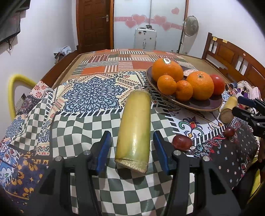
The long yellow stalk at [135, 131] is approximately 35 mm in width.
